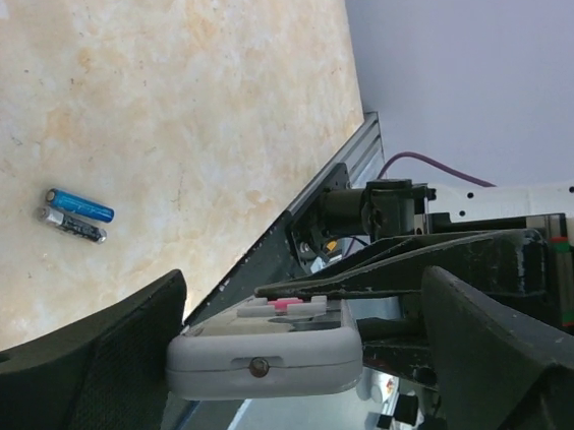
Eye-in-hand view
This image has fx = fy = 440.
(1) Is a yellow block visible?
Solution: No
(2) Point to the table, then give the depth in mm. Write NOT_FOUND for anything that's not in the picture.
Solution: (122,78), 312 mm
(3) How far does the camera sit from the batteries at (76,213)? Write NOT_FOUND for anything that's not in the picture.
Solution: Roughly 274 mm.
